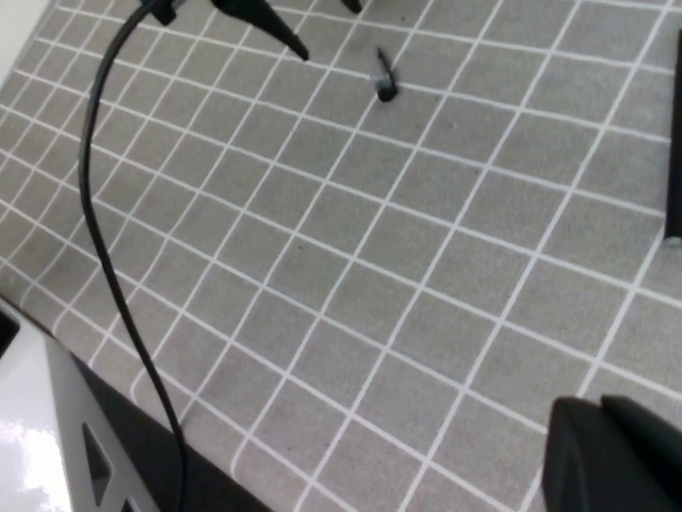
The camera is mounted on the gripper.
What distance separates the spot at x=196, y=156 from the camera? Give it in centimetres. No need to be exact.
48 centimetres

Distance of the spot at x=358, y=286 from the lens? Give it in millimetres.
376 millimetres

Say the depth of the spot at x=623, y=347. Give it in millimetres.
304 millimetres

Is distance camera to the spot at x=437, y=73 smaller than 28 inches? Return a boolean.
true

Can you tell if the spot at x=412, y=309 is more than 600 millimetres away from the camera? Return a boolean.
false

